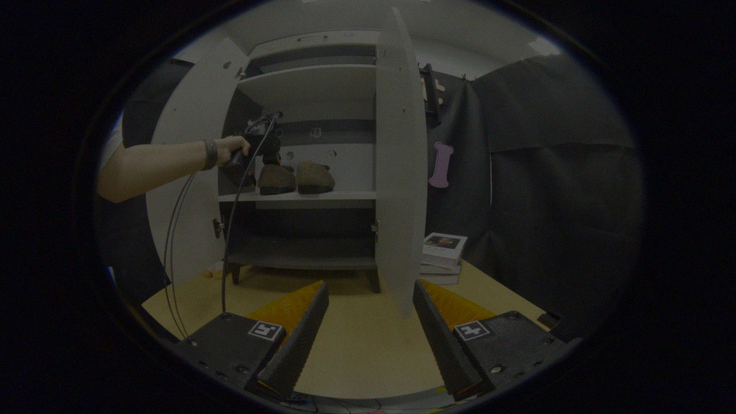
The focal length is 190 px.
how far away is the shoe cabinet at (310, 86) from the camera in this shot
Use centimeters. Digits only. 48.3
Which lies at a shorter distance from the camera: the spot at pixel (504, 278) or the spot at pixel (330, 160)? spot at pixel (330, 160)
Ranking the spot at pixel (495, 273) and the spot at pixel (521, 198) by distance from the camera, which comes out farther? spot at pixel (495, 273)
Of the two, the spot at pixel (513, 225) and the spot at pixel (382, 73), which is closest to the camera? spot at pixel (382, 73)
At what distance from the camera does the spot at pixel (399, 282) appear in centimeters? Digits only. 25.8
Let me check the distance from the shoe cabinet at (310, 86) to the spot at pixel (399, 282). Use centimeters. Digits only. 71.1
